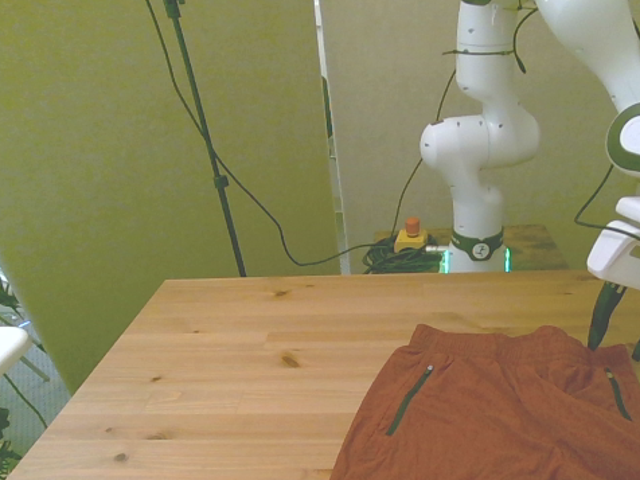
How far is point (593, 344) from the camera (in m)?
0.712
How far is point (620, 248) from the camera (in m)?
0.642
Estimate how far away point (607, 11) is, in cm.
69.8
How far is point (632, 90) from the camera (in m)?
0.764
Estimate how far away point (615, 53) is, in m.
0.750
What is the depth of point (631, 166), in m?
0.668
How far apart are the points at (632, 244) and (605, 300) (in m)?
0.083
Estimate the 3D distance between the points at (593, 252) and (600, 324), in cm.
9.9
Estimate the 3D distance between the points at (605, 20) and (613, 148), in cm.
18.4
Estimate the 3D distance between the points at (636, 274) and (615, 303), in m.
0.045
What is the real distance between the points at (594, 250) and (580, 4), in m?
0.329
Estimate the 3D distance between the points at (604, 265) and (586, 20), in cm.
33.8
